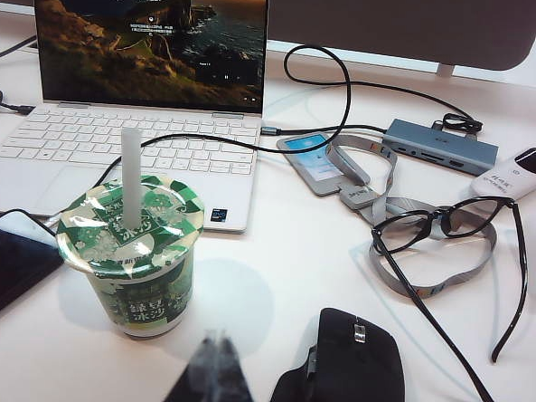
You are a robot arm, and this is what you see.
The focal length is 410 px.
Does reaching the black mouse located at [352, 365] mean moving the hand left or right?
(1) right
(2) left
(1) right
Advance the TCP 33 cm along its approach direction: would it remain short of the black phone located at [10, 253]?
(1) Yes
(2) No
(2) No
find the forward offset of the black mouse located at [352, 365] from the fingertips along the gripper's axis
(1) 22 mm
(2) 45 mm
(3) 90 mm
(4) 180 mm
(3) 90 mm
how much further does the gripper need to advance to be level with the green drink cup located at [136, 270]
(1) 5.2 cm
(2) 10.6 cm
(2) 10.6 cm
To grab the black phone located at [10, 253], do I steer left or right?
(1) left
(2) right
(1) left
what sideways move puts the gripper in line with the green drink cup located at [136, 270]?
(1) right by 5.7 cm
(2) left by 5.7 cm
(2) left by 5.7 cm
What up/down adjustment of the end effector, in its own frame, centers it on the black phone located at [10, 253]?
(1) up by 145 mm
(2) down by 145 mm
(2) down by 145 mm
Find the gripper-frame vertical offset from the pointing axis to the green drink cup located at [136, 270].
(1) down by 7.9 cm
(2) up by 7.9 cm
(1) down by 7.9 cm
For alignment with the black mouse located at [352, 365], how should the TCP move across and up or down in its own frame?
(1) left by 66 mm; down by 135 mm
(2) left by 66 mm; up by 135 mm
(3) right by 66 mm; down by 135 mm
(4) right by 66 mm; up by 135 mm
(3) right by 66 mm; down by 135 mm
